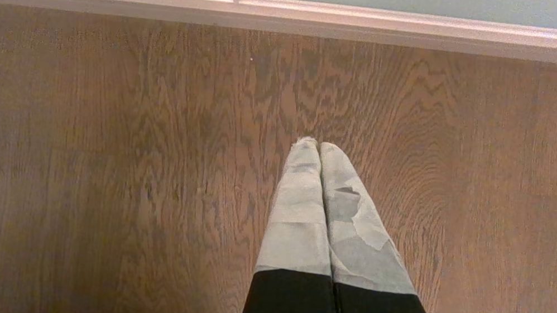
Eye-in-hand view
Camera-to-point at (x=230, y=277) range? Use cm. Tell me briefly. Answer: I'd estimate 56.5 centimeters.
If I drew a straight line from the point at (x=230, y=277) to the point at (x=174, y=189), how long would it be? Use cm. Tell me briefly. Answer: It's about 16.5 centimeters.
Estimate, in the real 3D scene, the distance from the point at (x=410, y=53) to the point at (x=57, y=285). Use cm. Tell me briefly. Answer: That's roughly 67.1 centimeters.
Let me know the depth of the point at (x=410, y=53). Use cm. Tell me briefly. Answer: I'd estimate 57.5 centimeters.
